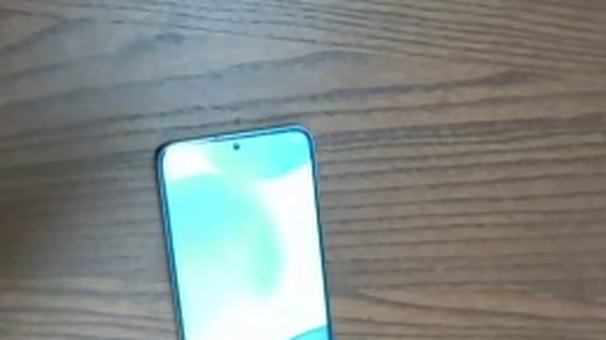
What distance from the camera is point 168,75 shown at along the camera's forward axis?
351mm

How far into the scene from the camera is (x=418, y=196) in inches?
15.74

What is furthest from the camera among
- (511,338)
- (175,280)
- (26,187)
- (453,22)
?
(511,338)

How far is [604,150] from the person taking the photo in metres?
0.43

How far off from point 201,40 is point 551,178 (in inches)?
8.04

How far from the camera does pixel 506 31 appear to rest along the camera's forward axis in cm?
40.3

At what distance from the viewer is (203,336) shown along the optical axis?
36.6 centimetres

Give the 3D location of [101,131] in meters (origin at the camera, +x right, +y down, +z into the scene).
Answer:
(-0.094, -0.018, 0.345)

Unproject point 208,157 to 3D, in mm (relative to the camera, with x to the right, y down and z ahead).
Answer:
(-45, -6, 353)

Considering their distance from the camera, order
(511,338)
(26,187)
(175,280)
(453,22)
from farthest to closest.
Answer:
(511,338) → (453,22) → (175,280) → (26,187)

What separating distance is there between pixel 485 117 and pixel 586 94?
0.06 m

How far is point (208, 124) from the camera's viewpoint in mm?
360

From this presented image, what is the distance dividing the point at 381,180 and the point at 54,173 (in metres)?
0.16

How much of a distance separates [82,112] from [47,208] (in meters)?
0.05

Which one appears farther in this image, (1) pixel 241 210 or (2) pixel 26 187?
(1) pixel 241 210

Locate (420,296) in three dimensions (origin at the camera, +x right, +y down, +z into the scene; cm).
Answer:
(6.1, 6.7, 40.8)

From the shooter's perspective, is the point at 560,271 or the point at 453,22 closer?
the point at 453,22

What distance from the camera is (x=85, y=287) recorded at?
0.35 meters

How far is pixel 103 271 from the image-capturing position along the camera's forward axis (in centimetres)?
35.4

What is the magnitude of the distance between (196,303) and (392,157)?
0.12 metres

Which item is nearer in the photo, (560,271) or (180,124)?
(180,124)

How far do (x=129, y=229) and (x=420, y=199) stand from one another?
0.15m

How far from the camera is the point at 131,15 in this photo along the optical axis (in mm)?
342
